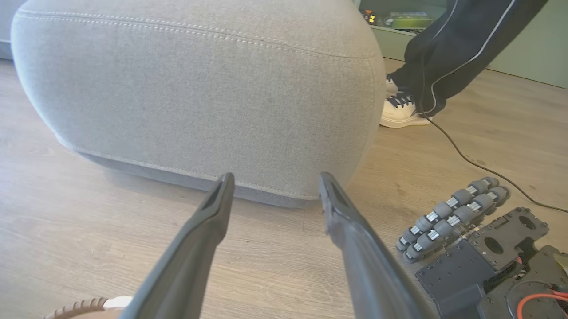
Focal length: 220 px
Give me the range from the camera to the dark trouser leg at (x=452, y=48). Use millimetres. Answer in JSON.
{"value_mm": 613}
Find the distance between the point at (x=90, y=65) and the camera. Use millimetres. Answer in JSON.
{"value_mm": 270}
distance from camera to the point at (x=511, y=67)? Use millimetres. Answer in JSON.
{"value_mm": 1503}
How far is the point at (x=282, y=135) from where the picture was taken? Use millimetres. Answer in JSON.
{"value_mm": 284}
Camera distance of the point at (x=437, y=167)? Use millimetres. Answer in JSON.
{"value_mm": 658}
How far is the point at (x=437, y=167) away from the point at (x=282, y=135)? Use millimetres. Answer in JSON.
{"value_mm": 611}
